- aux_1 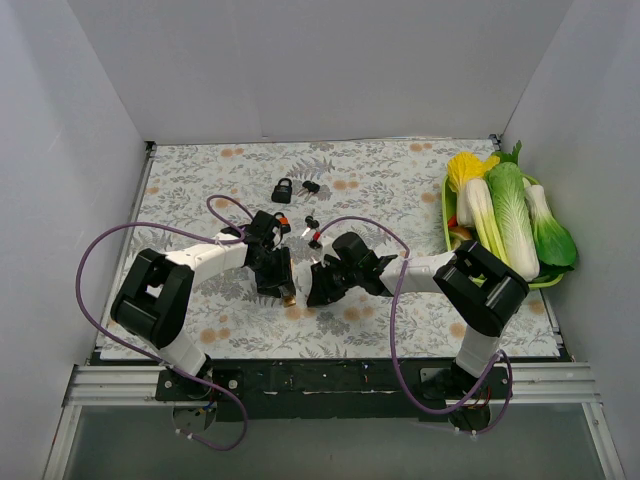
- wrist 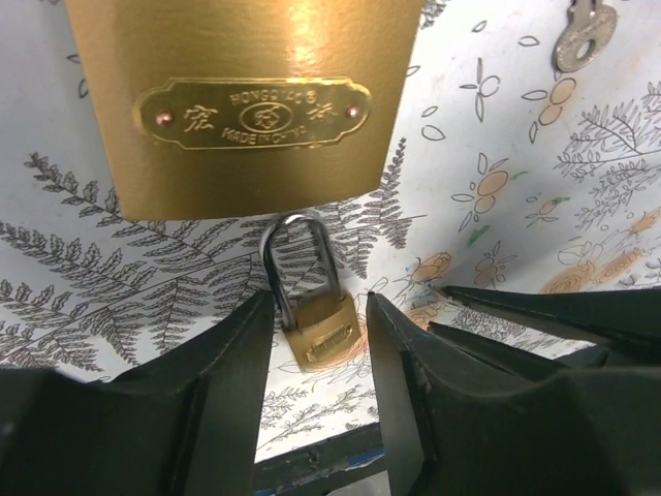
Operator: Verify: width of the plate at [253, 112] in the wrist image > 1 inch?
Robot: No.
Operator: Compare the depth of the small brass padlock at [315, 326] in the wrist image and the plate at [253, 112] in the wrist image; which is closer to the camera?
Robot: The plate.
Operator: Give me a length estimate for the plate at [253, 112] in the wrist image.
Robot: About 2.0 inches.
